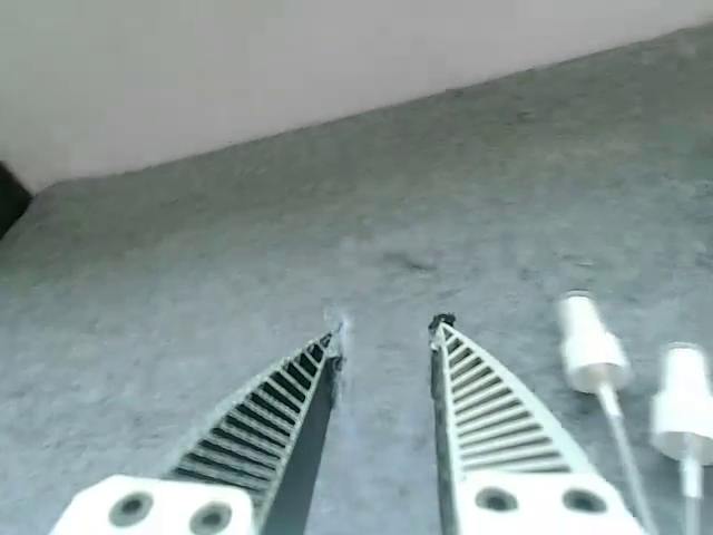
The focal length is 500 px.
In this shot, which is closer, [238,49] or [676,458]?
[676,458]

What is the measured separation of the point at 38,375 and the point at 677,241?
0.391m

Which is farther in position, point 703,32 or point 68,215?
point 68,215

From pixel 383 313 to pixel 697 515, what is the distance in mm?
158

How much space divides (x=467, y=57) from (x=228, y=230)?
0.227 metres

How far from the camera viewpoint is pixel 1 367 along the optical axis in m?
0.360

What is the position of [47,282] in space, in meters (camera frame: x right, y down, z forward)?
(-0.256, 0.013, 0.419)

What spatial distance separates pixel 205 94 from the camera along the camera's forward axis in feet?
1.436

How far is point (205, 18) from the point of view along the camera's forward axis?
389 millimetres

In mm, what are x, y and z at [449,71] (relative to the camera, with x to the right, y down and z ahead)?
(74, -154, 401)

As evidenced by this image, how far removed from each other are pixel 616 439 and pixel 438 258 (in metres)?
0.131

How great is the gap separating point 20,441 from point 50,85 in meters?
0.309

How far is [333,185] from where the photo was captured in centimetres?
37.5

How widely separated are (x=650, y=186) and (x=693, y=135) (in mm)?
49

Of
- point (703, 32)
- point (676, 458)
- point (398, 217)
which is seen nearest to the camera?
point (676, 458)

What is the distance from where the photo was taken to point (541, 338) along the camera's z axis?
234 millimetres

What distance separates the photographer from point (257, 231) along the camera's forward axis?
368 mm

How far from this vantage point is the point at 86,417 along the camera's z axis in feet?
0.977

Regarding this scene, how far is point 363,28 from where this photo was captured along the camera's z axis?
1.259 feet

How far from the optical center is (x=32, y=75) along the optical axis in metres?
0.439

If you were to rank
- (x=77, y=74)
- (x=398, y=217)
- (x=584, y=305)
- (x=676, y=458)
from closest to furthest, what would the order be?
(x=676, y=458)
(x=584, y=305)
(x=398, y=217)
(x=77, y=74)

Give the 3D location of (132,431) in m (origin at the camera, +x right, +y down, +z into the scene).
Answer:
(-0.123, 0.091, 0.278)
